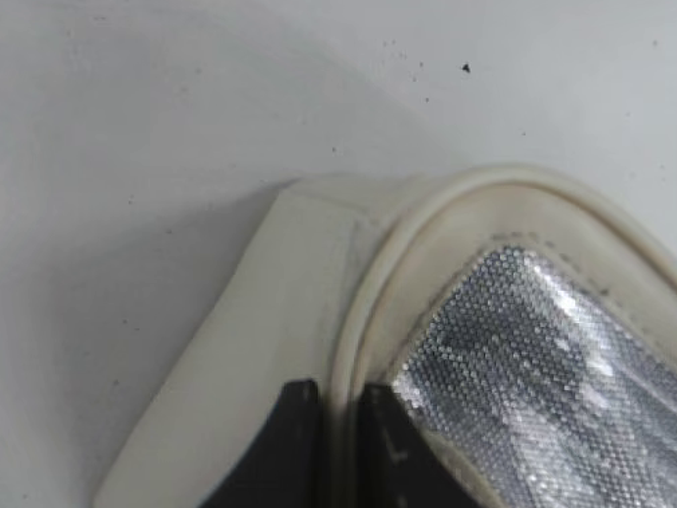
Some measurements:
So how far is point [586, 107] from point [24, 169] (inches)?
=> 9in
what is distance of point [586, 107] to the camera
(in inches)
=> 11in
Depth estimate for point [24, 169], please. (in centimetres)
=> 23cm
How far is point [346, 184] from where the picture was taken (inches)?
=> 10in
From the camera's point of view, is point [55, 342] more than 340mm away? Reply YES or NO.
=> NO
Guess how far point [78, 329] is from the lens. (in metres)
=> 0.24m
